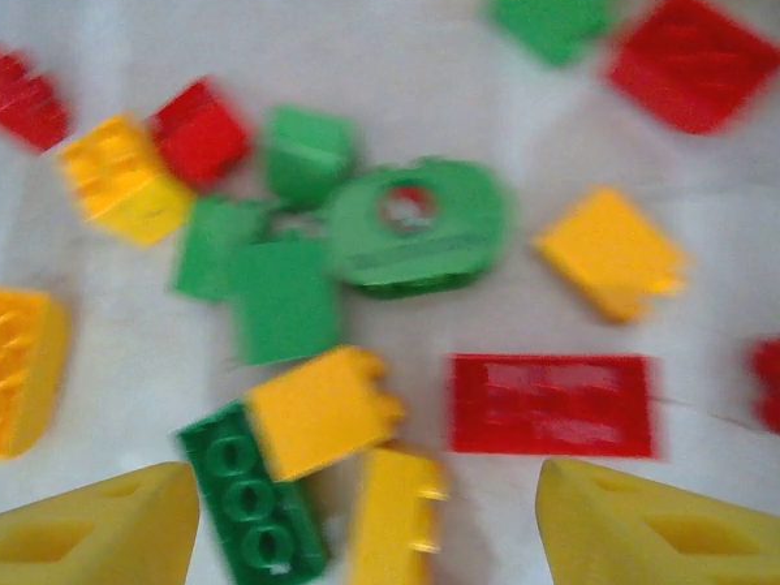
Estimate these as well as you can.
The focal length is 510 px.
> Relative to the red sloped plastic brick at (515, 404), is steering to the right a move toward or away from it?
toward
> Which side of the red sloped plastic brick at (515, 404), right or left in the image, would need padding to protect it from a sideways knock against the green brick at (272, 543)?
left
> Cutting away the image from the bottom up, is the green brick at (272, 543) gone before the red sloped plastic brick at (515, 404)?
yes
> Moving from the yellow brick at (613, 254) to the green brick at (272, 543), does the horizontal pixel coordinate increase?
no
